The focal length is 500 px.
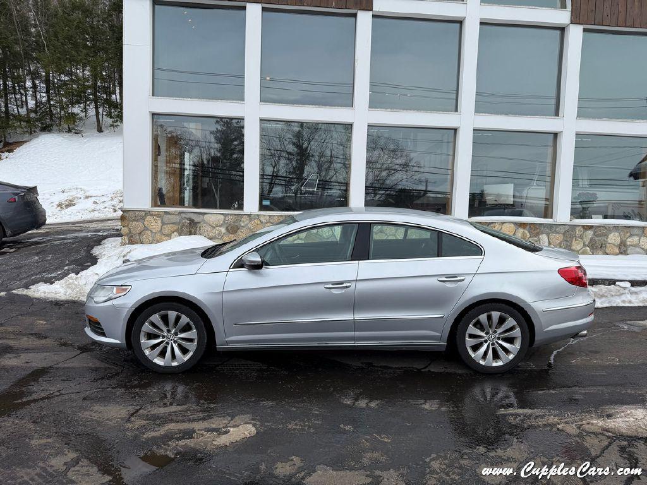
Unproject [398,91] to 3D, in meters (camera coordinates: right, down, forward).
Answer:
(1.73, -3.48, 11.45)

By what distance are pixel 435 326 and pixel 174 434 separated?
245 centimetres

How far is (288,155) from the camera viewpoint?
11.2 m

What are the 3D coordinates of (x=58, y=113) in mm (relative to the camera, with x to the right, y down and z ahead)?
(-20337, -9866, 38094)

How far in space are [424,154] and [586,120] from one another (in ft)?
12.5

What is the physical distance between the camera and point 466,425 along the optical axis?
3.68 metres

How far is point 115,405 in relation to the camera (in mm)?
3963

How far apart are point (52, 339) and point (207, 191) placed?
587 centimetres

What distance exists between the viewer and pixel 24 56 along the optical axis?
3978cm

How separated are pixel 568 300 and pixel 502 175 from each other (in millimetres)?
7422

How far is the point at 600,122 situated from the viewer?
37.6 ft

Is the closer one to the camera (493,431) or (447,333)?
(493,431)

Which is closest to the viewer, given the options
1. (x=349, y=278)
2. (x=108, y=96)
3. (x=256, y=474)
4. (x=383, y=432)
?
(x=256, y=474)

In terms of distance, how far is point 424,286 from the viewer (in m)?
4.59

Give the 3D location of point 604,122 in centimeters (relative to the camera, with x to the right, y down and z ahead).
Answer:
(650, -277, 1148)

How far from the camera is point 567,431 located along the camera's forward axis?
3.58 metres

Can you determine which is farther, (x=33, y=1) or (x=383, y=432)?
(x=33, y=1)

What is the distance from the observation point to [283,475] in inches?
119

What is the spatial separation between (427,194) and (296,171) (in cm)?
307

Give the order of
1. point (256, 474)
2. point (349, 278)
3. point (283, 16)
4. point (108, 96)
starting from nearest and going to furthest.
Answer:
point (256, 474) < point (349, 278) < point (283, 16) < point (108, 96)

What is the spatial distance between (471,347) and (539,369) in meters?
0.81

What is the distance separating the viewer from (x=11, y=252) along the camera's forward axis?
10984mm

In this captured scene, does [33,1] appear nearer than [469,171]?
No
